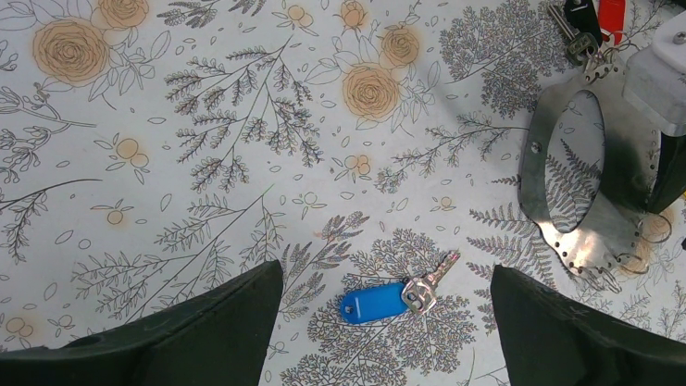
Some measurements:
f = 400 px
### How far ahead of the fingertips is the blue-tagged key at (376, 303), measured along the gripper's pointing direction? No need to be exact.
2 in or so.

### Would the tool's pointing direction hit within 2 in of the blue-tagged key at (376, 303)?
No

